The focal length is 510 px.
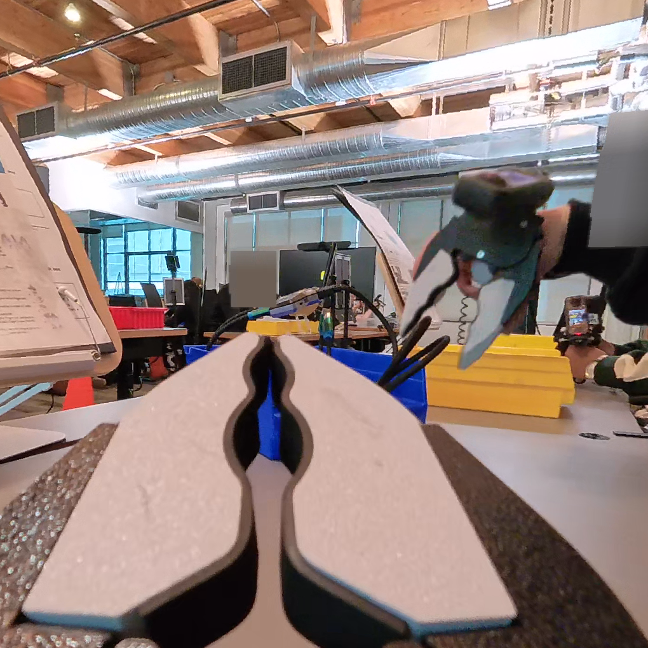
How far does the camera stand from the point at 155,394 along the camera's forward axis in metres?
0.097

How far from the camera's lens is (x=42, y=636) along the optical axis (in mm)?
54

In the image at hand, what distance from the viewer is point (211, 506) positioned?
0.241 feet

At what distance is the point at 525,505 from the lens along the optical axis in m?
0.079

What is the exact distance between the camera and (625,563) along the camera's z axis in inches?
13.24

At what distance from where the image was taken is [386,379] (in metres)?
0.572

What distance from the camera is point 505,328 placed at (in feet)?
1.627

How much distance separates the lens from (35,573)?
6.0cm

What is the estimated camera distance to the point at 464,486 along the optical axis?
0.081 metres
